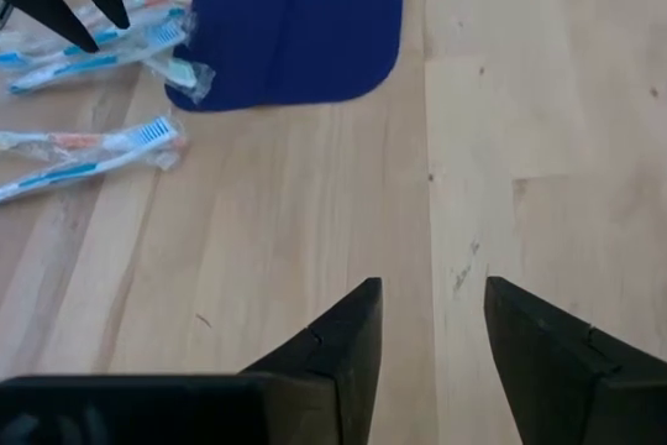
approach-axis distance from fingertips to the toothbrush near (153,135): 17.1 cm.
the toothbrush near (153,135) up/down offset (gripper frame): Up by 1.9 cm.
the toothbrush near (153,135) horizontal side vs hand: Left.
